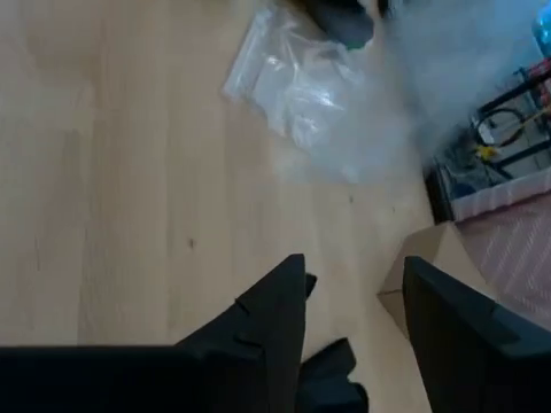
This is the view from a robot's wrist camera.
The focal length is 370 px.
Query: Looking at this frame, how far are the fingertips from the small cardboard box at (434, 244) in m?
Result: approximately 0.270 meters
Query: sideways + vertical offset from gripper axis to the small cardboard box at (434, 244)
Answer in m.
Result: right: 0.104 meters, down: 0.103 meters
